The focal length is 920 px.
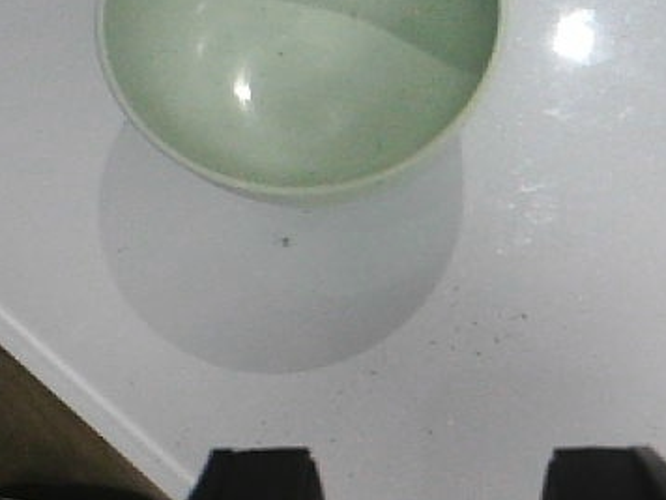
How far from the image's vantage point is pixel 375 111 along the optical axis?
1.164 ft

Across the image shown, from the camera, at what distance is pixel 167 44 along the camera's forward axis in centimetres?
34.2

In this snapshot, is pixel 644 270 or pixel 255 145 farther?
pixel 255 145

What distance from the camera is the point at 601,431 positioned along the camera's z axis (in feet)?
1.02

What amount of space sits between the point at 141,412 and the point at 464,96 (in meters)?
0.16

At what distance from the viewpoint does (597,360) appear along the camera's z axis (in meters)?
0.32

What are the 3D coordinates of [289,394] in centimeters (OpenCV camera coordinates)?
(-1.5, 5.1, 32.6)

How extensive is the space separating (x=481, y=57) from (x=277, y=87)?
0.09 m

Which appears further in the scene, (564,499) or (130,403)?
(130,403)

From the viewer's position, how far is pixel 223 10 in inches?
14.21

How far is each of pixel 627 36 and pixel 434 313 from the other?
13.7cm

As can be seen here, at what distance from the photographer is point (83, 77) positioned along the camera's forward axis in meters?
0.38

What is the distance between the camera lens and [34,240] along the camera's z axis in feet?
1.16

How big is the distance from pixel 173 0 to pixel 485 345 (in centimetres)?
16.7

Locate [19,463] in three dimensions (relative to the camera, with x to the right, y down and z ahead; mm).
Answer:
(-323, 221, 988)

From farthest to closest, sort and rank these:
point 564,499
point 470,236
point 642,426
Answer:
point 470,236, point 642,426, point 564,499

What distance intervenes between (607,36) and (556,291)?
10.8cm

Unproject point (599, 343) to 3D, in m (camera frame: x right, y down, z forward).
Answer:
(0.095, 0.033, 0.321)

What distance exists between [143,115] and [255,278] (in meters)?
0.07

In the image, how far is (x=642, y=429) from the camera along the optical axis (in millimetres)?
310

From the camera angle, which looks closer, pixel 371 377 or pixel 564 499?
pixel 564 499

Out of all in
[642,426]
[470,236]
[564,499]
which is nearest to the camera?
[564,499]

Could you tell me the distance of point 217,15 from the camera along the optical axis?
14.15 inches
